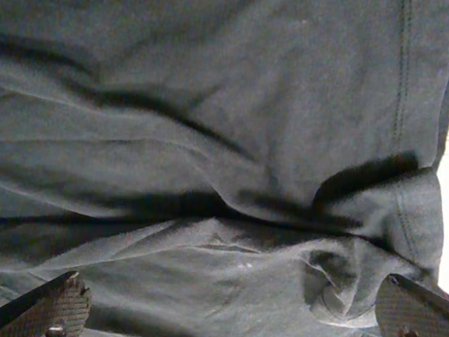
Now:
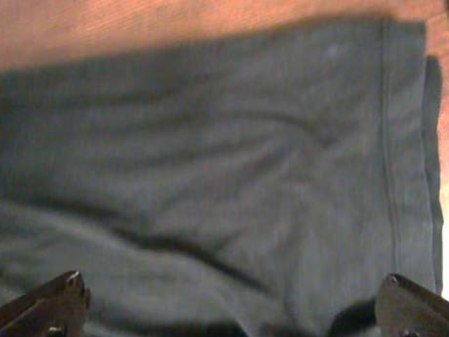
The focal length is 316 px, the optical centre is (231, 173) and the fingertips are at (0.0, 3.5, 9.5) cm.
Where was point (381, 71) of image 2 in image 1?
out of view
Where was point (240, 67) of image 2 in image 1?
out of view
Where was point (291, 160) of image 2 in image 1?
out of view
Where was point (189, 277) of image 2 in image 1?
[159, 139]
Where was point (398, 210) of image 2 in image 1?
[410, 55]
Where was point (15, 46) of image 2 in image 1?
out of view
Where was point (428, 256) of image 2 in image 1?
[435, 114]
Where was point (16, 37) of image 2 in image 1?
out of view
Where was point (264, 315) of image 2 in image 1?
[243, 179]
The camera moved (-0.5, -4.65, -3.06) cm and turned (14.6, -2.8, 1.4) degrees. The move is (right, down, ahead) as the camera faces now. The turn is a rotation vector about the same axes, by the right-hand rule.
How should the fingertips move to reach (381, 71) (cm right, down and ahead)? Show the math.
In image 1: out of view, so can't triangulate
Depth by eye ≈ 20.5 cm
Right of the camera = (x − centre x) × depth / focal length = (381 − 231) × 20.5 / 316 = 9.7 cm
Down from the camera = (y − centre y) × depth / focal length = (71 − 173) × 20.5 / 316 = -6.6 cm
Offset = (right, down, depth) − fingertips = (9.7, -6.6, 20.5) − (0.0, 3.5, 9.5) = (9.7, -10.1, 11.0) cm
Between the fingers? no
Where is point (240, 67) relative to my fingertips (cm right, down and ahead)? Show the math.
In image 1: out of view, so can't triangulate
Depth by eye ≈ 22.1 cm
Right of the camera = (x − centre x) × depth / focal length = (240 − 231) × 22.1 / 316 = 0.6 cm
Down from the camera = (y − centre y) × depth / focal length = (67 − 173) × 22.1 / 316 = -7.4 cm
Offset = (right, down, depth) − fingertips = (0.6, -7.4, 22.1) − (0.0, 3.5, 9.5) = (0.6, -10.9, 12.6) cm
Between the fingers? no
